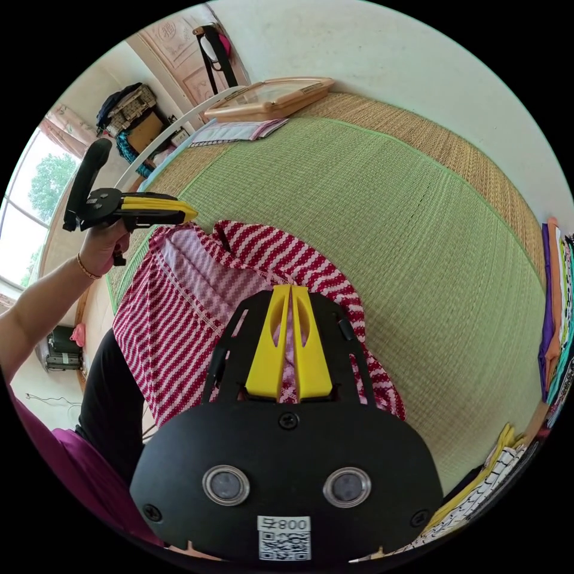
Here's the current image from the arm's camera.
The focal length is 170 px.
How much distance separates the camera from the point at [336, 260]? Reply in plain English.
I'd estimate 22.8 cm.
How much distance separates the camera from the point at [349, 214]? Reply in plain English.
I'd estimate 23.7 cm.
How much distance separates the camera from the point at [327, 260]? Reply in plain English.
I'd estimate 22.8 cm.
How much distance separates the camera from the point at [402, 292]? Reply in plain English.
I'd estimate 19.8 cm.
